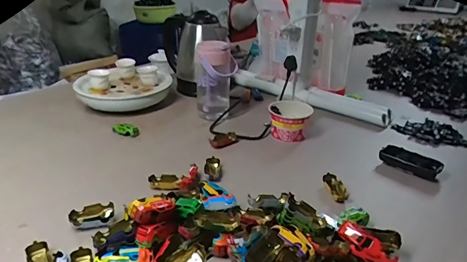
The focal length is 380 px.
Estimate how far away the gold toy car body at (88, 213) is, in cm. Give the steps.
Opposite edges: (68, 220), (114, 212)
Actual span ≈ 7.1 cm
Apparent span = √((114 − 68)² + (220 − 212)²) = 47 px
Depth = focal length × actual span ÷ apparent span = 380 × 7.1 ÷ 47 = 57.4 cm
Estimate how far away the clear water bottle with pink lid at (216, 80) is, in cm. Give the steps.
Opposite edges: (211, 40), (214, 121)
Actual span ≈ 19.3 cm
Apparent span = √((214 − 211)² + (121 − 40)²) = 81 px
Depth = focal length × actual span ÷ apparent span = 380 × 19.3 ÷ 81 = 90.5 cm
